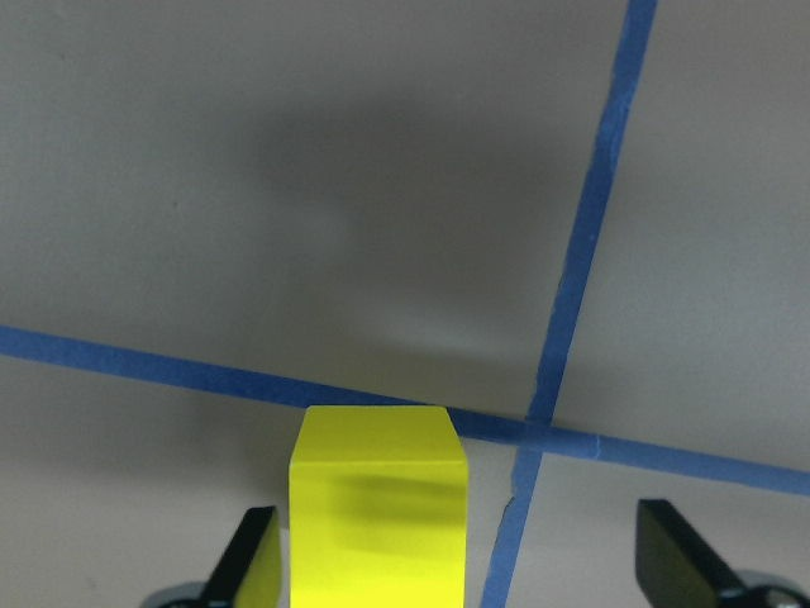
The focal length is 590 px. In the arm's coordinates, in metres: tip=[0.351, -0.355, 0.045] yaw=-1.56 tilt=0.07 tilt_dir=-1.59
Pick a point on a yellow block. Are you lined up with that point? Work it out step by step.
Yellow block: at (377, 507)
Going straight down, the gripper lands at: (453, 515)
Error right in the picture ≈ -0.021 m
Error up in the picture ≈ 0.004 m
Picture right, in the arm's axes = (cos(yaw), sin(yaw)) = (cos(-1.56), sin(-1.56)) = (0.011, -1.000)
Picture up, in the arm's axes = (-sin(yaw), cos(yaw)) = (1.000, 0.011)
Move = error right · picture right + error up · picture up = -0.021 · (0.011, -1.000) + 0.004 · (1.000, 0.011) = (0.004, 0.021) m
New position = tip + move = (0.351, -0.355) + (0.004, 0.021) = (0.355, -0.334) m
Length of the move = √(0.004² + 0.021²) = 0.021 m
Lined up (within 0.02 m)? 0.021 ≥ 0.02, so no
